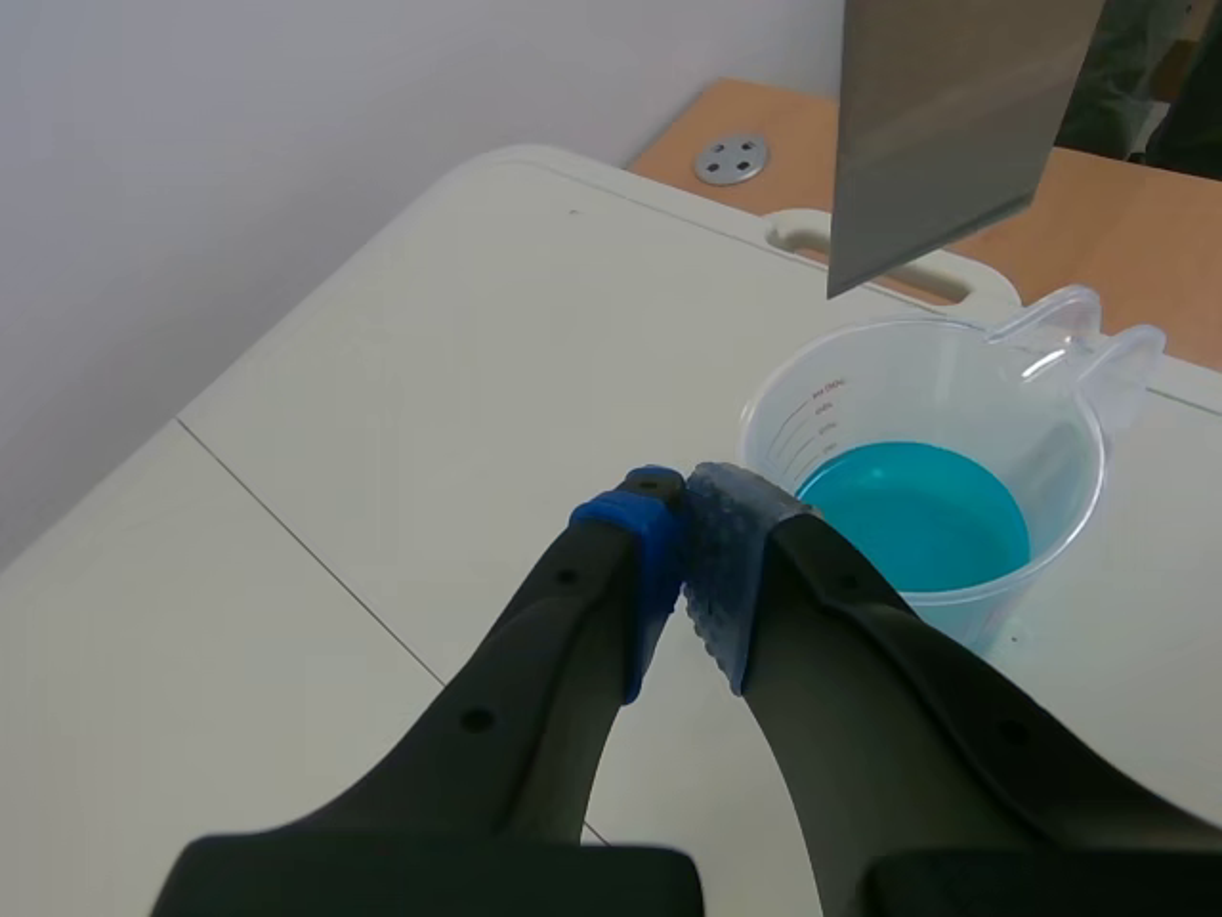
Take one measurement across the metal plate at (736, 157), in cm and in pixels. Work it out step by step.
Physical span ≈ 7.1 cm
Opposite edges: (697, 159), (766, 159)
Span in pixels = 766 − 697 = 69 px
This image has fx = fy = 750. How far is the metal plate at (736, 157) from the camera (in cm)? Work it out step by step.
Distance from the camera = focal length × physical span ÷ span in pixels = 750 × 7.1 ÷ 69 = 77.2 cm
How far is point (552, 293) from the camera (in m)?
0.393
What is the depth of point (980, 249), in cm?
61.7
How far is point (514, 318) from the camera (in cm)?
39.1
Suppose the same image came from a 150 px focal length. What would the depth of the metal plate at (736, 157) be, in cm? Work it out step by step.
Distance from the camera = focal length × physical span ÷ span in pixels = 150 × 7.1 ÷ 69 = 15.4 cm
